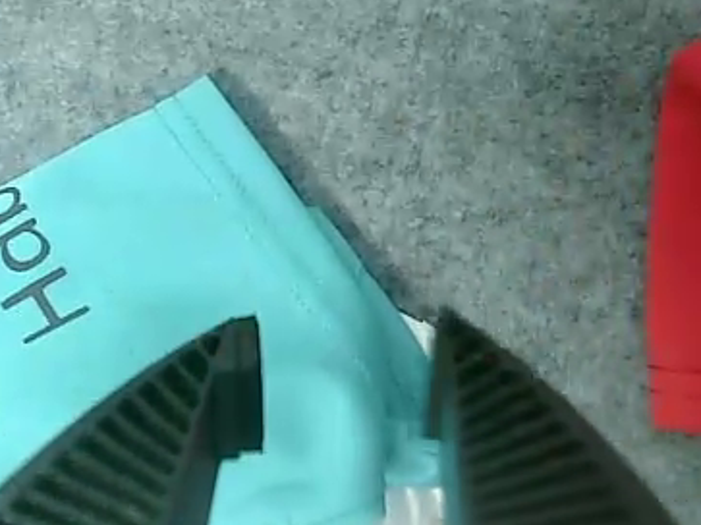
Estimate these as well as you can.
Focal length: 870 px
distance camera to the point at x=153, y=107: 248 millimeters.
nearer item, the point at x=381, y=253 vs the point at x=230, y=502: The point at x=230, y=502.
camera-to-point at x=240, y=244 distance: 232 millimeters.
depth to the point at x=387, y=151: 247 millimeters.
